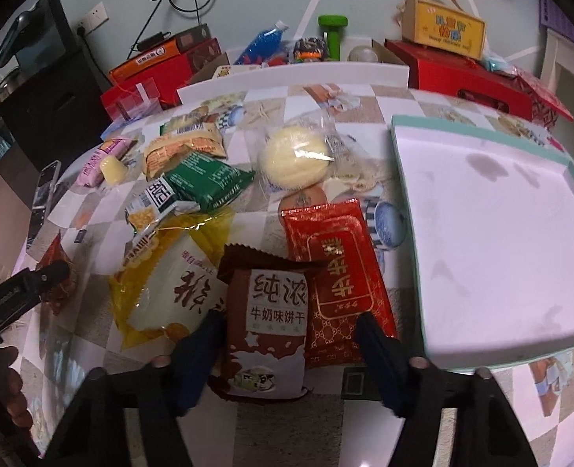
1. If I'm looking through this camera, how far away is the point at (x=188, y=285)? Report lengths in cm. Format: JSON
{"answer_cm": 11.7}
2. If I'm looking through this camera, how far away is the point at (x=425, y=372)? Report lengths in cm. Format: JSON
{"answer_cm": 6.1}
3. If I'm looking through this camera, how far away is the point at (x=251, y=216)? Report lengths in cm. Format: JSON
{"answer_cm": 19.4}
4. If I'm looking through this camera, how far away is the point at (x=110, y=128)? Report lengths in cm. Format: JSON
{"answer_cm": 43.1}
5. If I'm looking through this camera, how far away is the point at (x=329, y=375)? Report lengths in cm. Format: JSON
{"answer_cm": 11.8}
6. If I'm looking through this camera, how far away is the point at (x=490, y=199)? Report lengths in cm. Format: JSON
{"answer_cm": 16.2}
